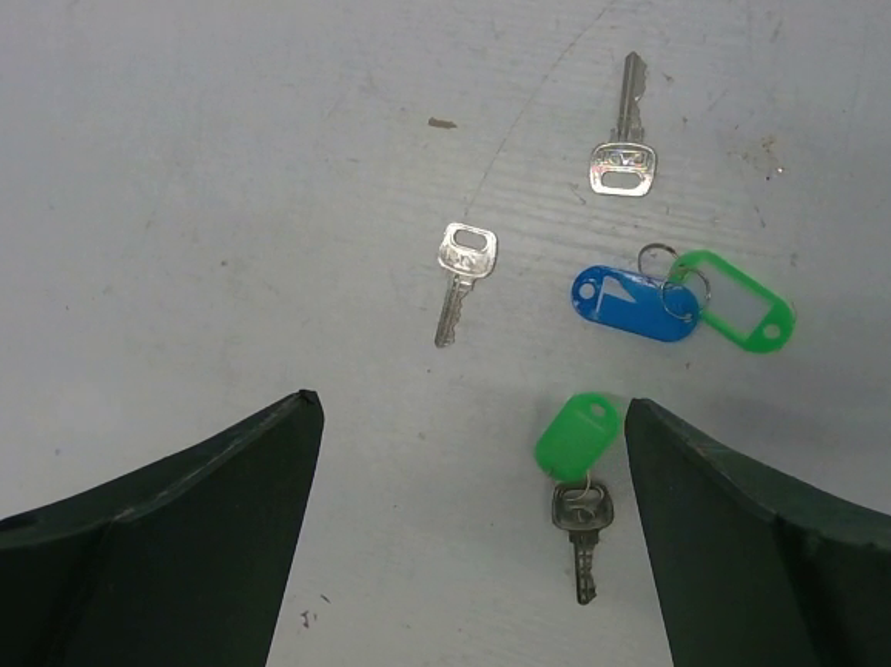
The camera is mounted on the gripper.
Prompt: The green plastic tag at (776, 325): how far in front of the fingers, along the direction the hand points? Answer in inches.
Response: 2.5 inches along the approach axis.

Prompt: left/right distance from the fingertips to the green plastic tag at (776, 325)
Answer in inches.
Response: About 4.3 inches to the right.

